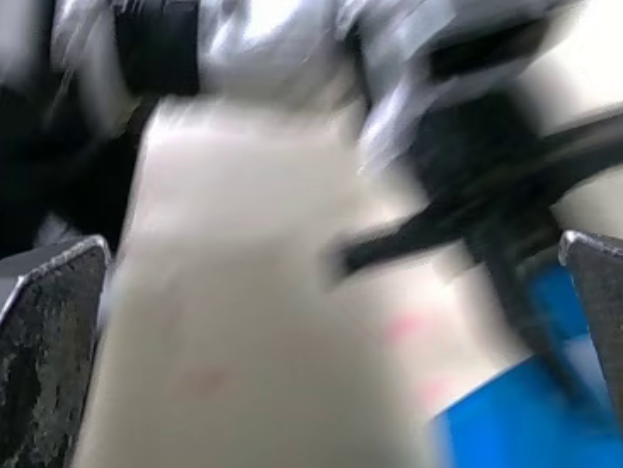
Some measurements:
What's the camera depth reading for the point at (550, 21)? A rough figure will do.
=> 20 centimetres
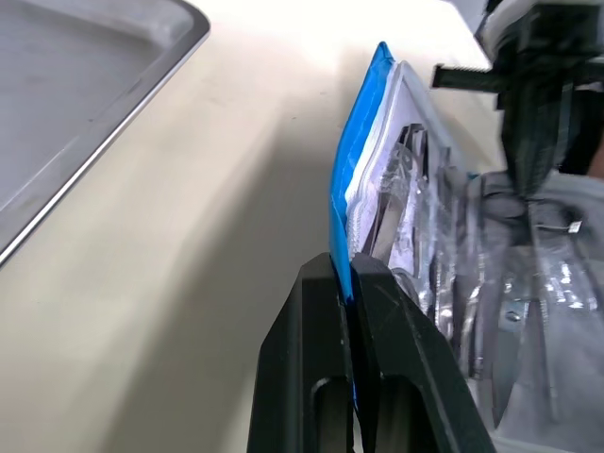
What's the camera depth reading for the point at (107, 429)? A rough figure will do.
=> 10 centimetres
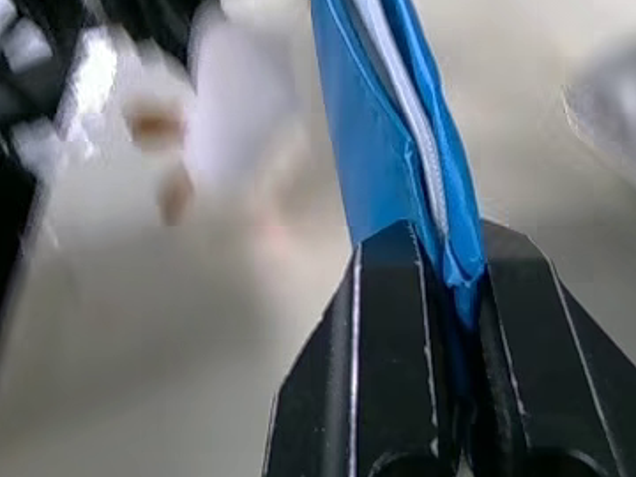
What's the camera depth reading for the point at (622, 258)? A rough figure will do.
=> 22 centimetres
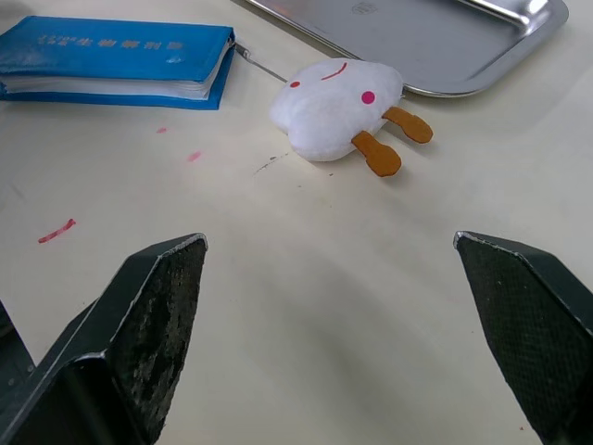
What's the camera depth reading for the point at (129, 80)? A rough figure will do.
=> 25 centimetres
